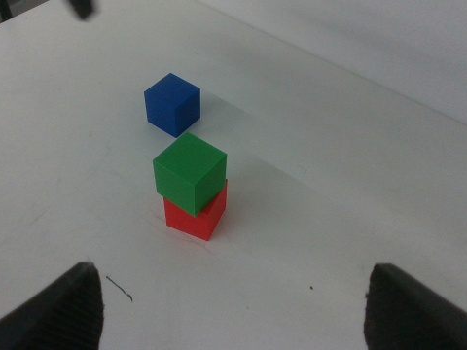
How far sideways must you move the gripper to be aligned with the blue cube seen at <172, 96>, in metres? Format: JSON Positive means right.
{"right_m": -0.058}
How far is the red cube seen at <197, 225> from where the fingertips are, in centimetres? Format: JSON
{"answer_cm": 34.4}
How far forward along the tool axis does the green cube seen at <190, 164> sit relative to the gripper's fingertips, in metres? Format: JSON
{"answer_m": 0.290}
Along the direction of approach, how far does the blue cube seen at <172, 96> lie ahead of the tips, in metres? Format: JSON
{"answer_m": 0.432}
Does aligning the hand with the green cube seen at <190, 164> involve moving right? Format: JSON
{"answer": false}
